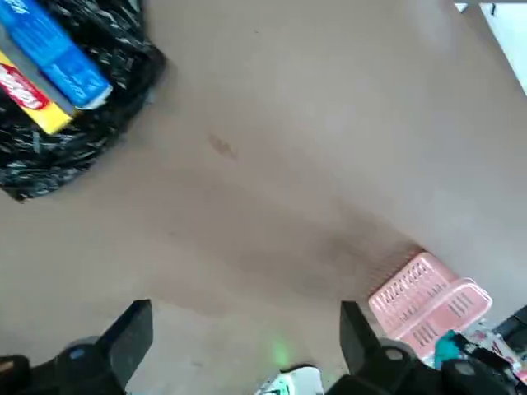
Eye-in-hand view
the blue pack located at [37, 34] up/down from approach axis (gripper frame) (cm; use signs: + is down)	-22.0
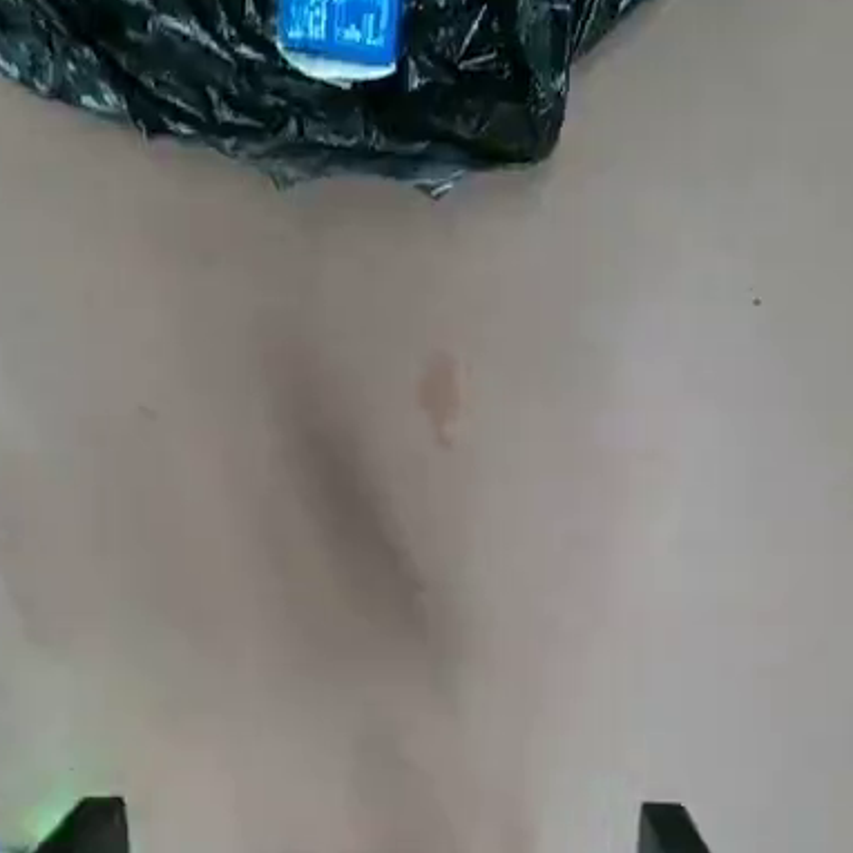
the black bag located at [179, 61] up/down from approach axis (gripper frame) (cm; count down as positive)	-25.3
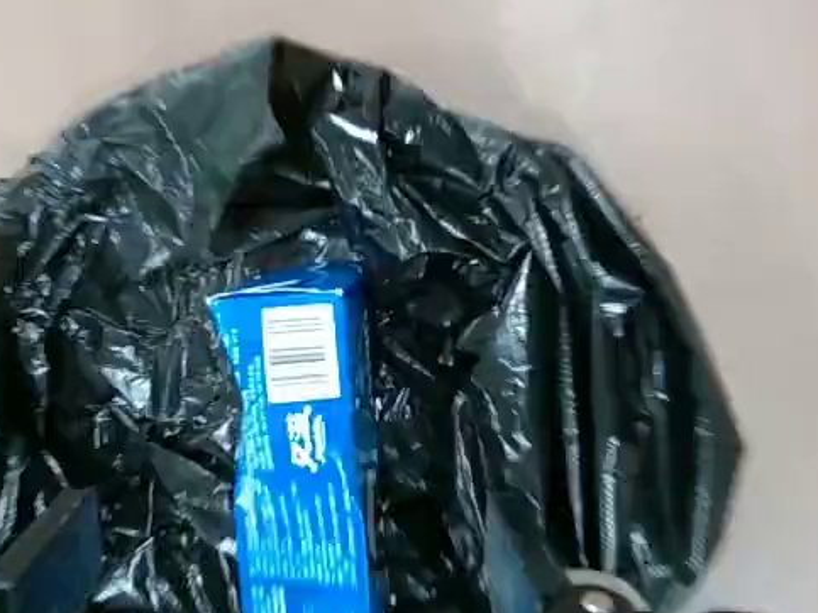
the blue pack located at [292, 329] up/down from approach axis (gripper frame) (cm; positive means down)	-2.6
